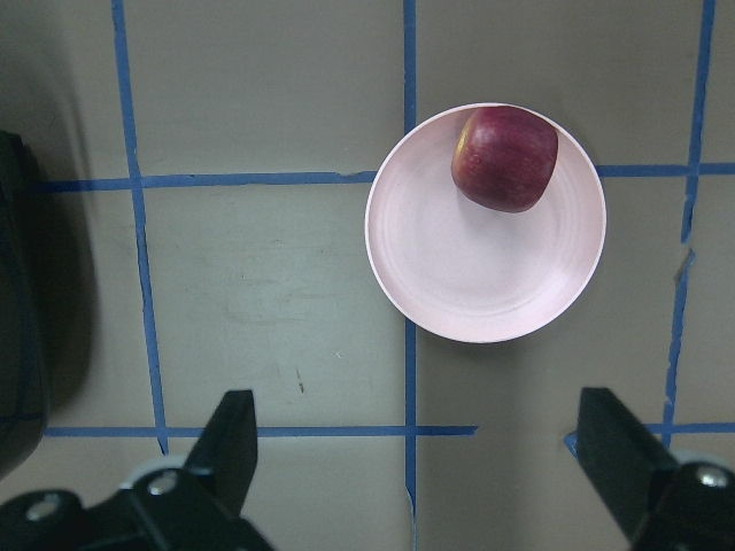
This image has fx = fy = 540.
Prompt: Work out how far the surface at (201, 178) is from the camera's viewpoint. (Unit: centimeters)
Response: 46.7 cm

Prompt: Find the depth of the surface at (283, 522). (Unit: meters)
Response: 0.534 m

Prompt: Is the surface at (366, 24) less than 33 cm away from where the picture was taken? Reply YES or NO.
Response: NO

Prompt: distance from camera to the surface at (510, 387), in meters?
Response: 0.499 m

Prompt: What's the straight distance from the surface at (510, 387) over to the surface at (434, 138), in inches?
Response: 9.3 in

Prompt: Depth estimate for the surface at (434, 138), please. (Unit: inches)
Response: 17.3 in

